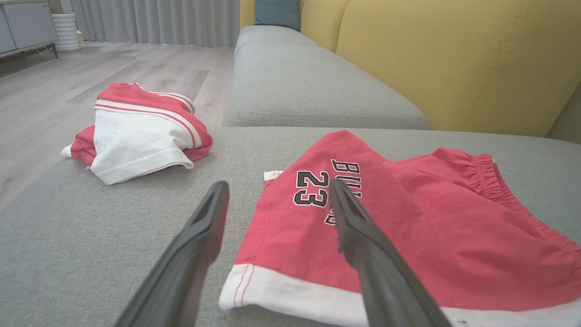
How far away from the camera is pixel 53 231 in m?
0.225

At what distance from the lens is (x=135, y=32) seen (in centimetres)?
313.0

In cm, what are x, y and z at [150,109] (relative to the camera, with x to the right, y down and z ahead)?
(-18.2, -7.1, 32.0)

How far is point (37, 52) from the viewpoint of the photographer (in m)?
2.335

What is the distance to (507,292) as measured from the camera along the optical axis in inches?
8.08

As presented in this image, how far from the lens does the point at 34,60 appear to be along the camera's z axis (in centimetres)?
211.9

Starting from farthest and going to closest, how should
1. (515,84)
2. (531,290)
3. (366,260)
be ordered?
(515,84)
(531,290)
(366,260)

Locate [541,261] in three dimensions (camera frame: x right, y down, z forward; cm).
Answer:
(19.9, 7.8, 20.0)

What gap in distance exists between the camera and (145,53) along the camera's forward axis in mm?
2660

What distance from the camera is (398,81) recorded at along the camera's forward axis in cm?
92.7

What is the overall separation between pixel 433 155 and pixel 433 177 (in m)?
0.066

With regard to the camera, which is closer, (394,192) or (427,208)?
(394,192)

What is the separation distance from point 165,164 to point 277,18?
102.02 inches

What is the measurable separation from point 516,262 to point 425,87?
27.79 inches

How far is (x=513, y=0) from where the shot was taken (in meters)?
0.566

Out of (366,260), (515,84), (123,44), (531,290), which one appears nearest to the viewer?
(366,260)

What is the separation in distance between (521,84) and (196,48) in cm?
330.1

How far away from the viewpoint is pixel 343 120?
65.7 centimetres

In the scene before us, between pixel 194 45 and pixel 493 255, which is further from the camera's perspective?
pixel 194 45

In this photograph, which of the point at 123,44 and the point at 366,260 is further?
the point at 123,44

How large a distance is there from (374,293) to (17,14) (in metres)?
2.989

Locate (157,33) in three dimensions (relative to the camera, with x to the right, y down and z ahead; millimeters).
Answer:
(-1720, -1686, 3177)

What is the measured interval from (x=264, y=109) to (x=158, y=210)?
42.8 cm
